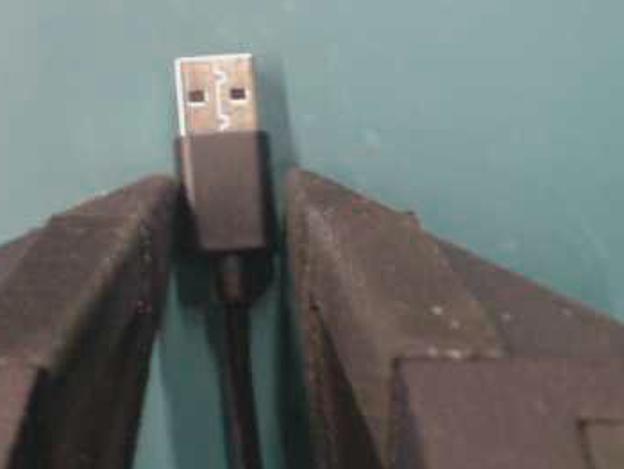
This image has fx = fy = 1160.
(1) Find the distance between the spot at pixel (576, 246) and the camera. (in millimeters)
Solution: 150 millimeters.
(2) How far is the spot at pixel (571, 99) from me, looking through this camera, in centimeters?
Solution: 15.3 centimeters.
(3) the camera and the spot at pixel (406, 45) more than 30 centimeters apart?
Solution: No.
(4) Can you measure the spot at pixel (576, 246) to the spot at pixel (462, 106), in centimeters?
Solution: 2.3 centimeters.
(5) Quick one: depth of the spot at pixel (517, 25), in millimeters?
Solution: 155 millimeters.
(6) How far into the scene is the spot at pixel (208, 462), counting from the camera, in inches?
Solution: 5.9 inches.
